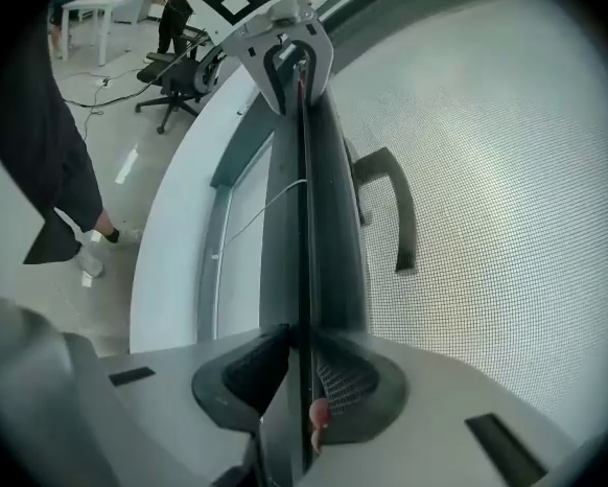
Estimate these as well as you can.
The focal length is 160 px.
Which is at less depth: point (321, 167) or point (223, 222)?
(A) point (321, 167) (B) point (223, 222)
(A)
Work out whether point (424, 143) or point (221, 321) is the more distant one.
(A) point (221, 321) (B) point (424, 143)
(A)
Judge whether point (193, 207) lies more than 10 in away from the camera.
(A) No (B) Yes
(B)
